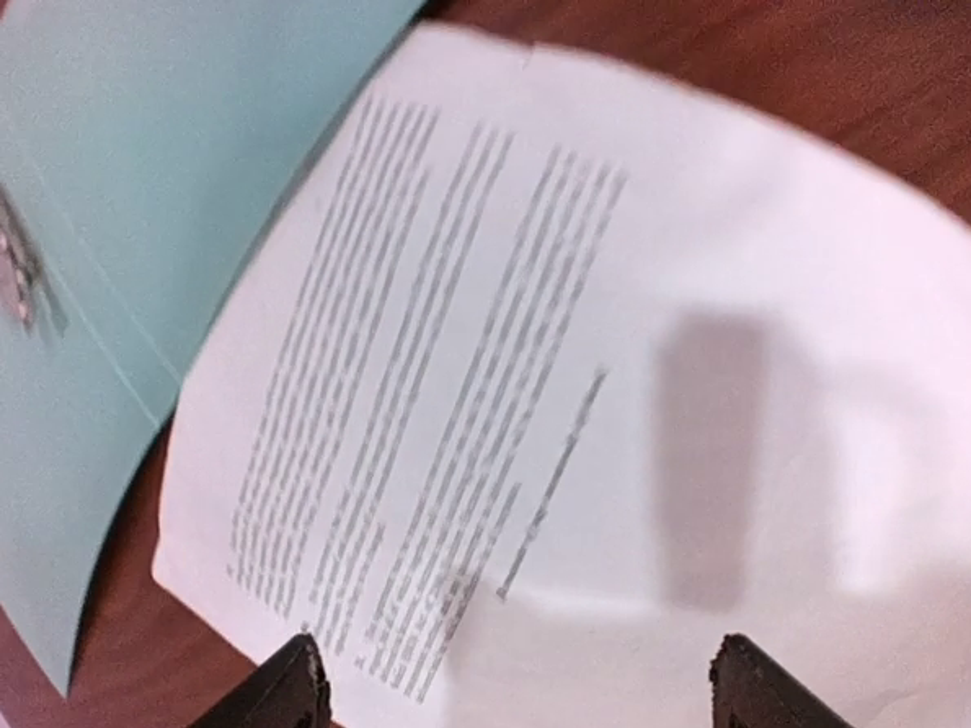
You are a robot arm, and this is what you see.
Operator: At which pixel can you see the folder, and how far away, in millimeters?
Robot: [147, 178], 154 millimetres
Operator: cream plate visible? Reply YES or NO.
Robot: NO.
